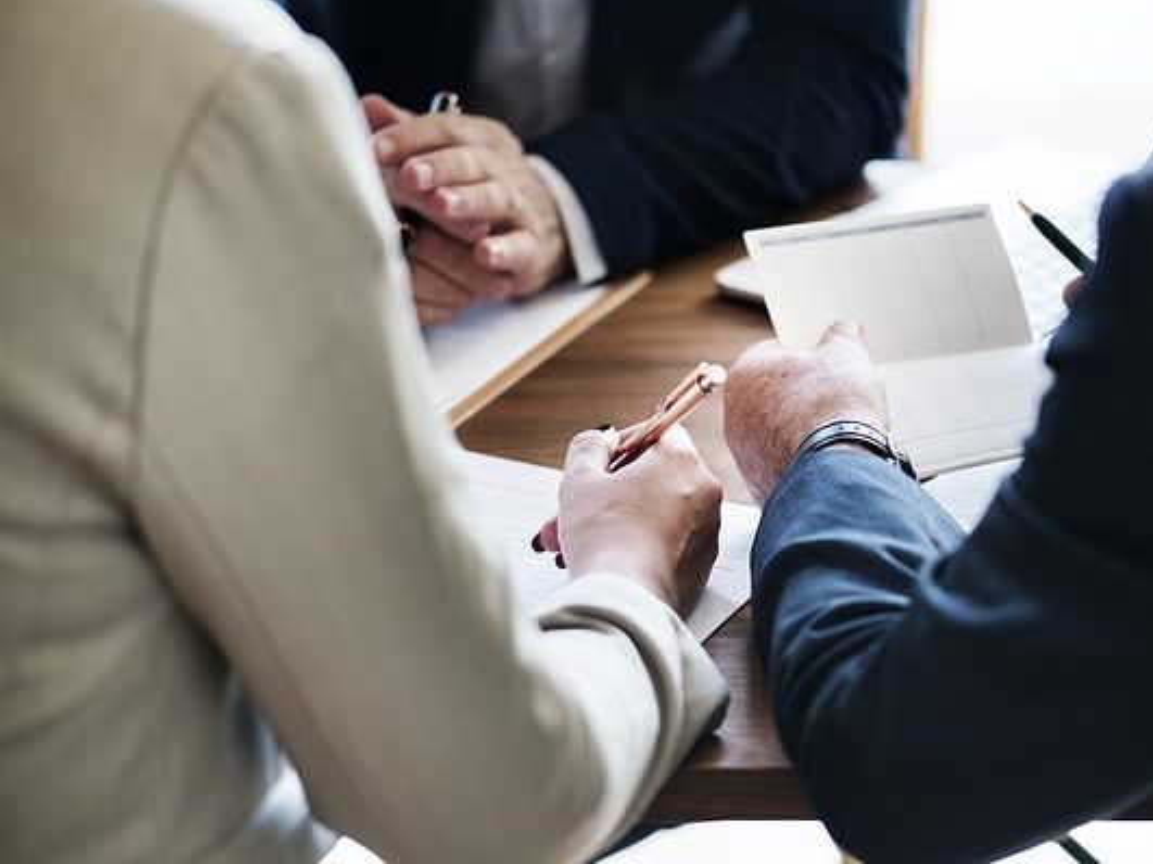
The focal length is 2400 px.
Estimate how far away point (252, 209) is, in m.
1.012
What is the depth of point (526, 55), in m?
1.947
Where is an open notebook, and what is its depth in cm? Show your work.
Location: (917, 324)
Edge pixels: (789, 226), (1032, 424)
Span in pixels = √((1032 − 789)² + (424 − 226)²) = 313 px
Physical span ≈ 19.8 cm
Distance from the camera = focal length × physical span / span in pixels = 2400 × 19.8 / 313 = 151.8 cm
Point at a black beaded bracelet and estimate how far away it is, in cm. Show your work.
Location: (856, 437)
Edge pixels: (808, 435), (906, 454)
Span in pixels = √((906 − 808)² + (454 − 435)²) = 100 px
Physical span ≈ 5.5 cm
Distance from the camera = focal length × physical span / span in pixels = 2400 × 5.5 / 100 = 132.0 cm
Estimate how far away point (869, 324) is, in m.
1.505
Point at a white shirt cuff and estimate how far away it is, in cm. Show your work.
Location: (572, 222)
Edge pixels: (539, 157), (598, 281)
Span in pixels = √((598 − 539)² + (281 − 157)²) = 137 px
Physical span ≈ 9.8 cm
Distance from the camera = focal length × physical span / span in pixels = 2400 × 9.8 / 137 = 171.7 cm
